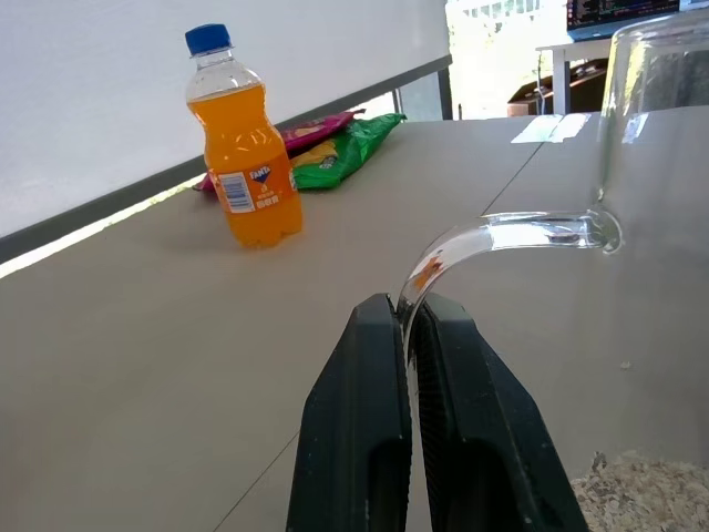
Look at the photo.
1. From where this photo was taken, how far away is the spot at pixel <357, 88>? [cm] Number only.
106.8
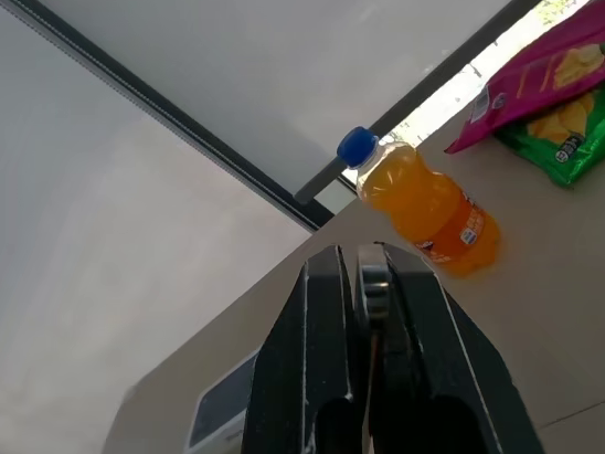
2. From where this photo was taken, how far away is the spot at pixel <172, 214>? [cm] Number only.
90.7
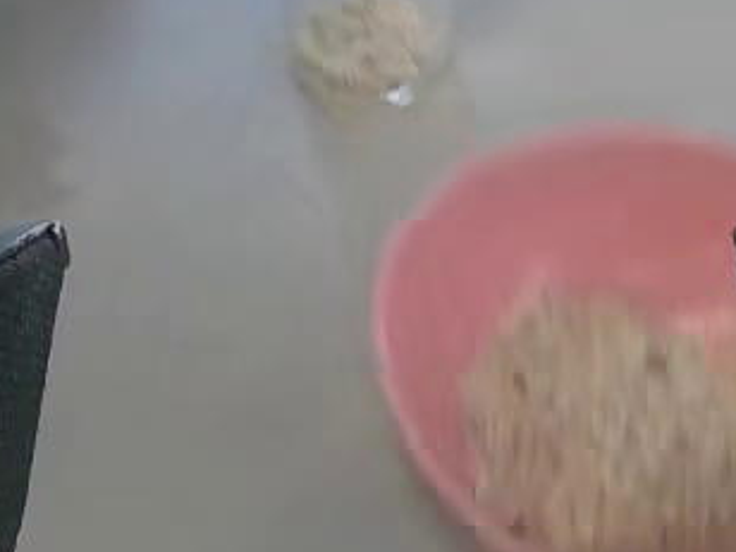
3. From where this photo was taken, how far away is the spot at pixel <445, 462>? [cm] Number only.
23.4
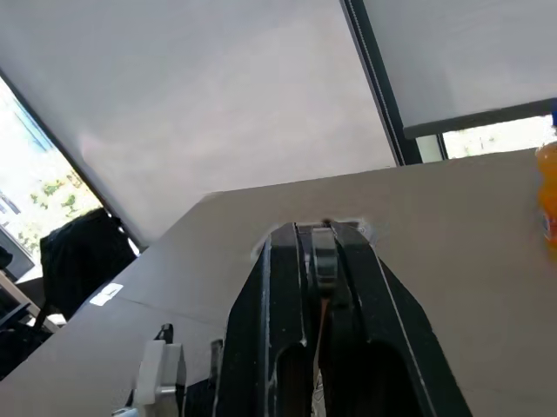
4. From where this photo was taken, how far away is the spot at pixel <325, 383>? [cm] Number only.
6.5
